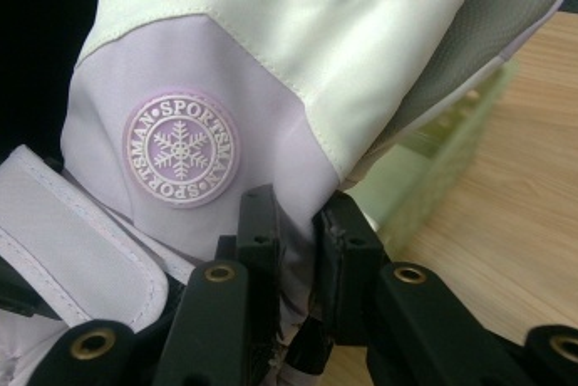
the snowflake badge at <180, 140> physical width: 2.8 cm
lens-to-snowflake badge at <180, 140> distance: 9.2 cm
